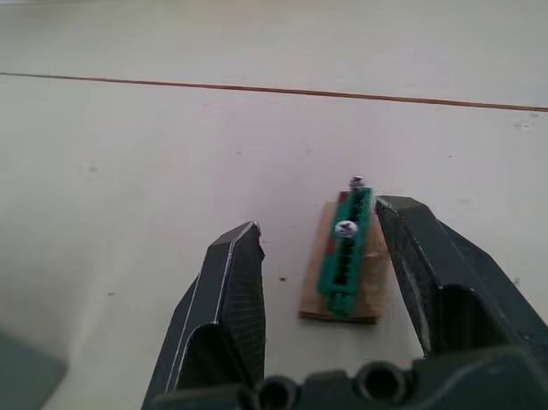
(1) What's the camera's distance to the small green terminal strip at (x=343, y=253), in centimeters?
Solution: ~11.4 cm.
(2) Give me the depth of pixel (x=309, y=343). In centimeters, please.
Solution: ~10.8 cm.
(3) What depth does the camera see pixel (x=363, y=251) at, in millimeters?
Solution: ~120 mm.
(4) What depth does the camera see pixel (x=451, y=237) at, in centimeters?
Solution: ~6.9 cm.
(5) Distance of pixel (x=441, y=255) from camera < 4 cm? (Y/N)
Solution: N.
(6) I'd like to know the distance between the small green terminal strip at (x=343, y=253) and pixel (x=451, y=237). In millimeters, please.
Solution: ~47 mm.
